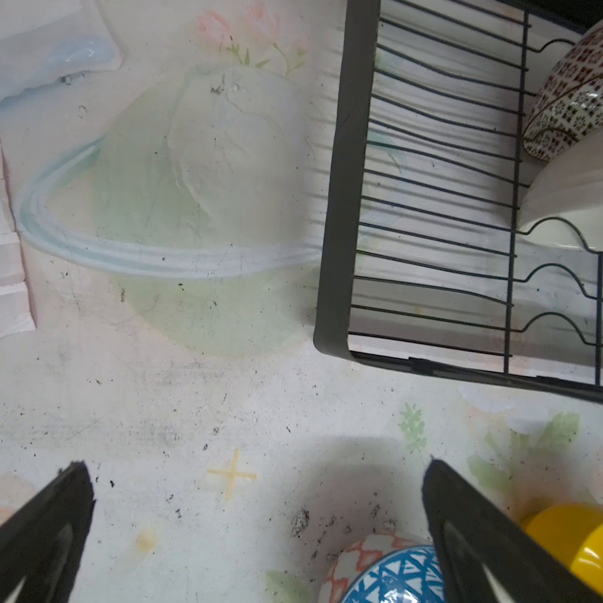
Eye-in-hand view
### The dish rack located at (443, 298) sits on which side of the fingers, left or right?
I'm going with right.

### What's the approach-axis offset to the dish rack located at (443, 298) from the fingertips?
I'd say 0.174 m.

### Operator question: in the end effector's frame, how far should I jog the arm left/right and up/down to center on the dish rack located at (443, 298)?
Shift 0.149 m to the right and 0.037 m down.

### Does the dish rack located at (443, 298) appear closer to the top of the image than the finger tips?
Yes.

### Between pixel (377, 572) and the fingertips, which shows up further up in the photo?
In the photo, the fingertips appear further up.

